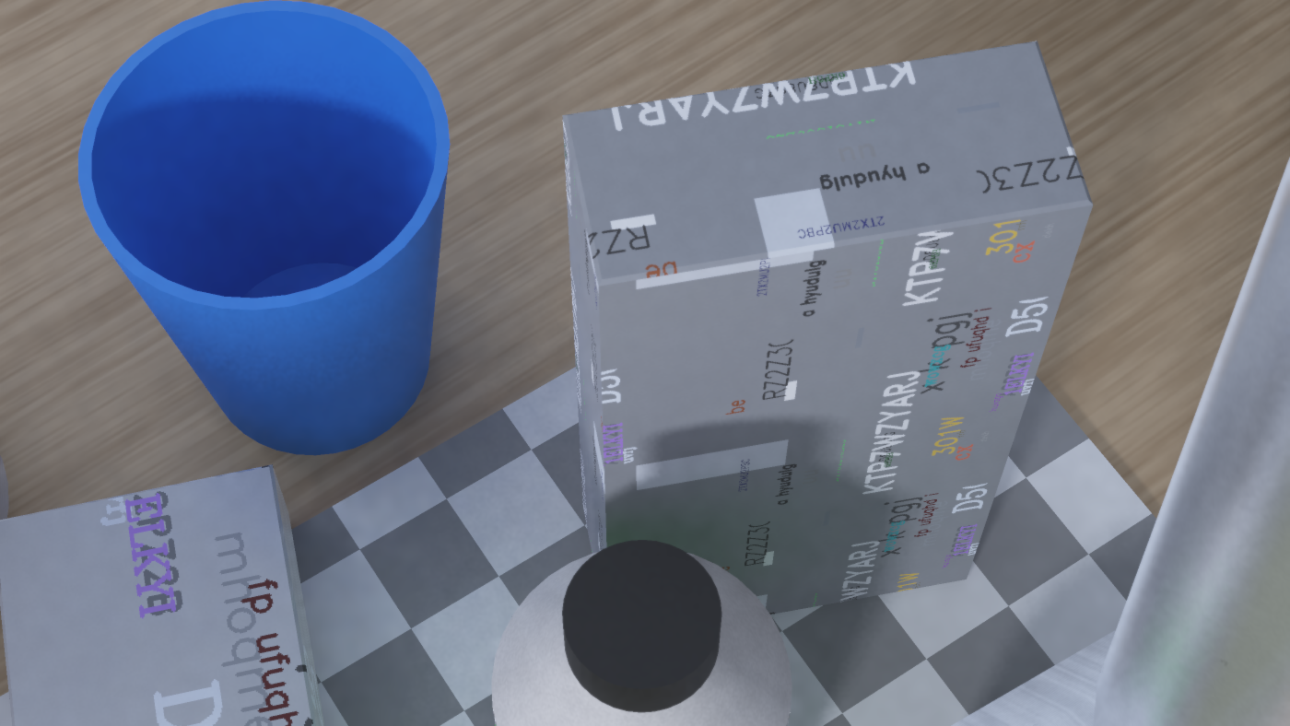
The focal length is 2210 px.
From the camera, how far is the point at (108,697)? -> 50.7 centimetres.
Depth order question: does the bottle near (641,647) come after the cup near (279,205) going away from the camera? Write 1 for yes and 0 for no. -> 0
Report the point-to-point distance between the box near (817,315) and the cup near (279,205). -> 20.5 centimetres.
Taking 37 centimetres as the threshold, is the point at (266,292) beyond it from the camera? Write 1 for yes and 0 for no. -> 1
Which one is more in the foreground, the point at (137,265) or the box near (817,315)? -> The box near (817,315).
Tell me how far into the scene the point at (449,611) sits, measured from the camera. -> 54.9 centimetres.
